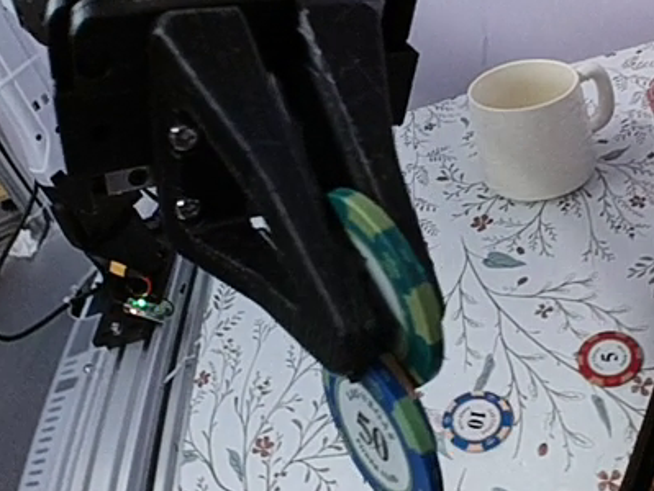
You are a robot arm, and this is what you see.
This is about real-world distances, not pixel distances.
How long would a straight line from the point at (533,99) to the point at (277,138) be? About 396mm
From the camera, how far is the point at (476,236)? About 425mm
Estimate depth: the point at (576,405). About 286mm
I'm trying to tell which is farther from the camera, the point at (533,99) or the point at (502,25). The point at (502,25)
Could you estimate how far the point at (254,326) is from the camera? About 446mm
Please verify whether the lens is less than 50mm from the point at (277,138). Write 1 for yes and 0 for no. 0
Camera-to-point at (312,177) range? About 102mm
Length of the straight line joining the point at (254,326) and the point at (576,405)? About 256mm
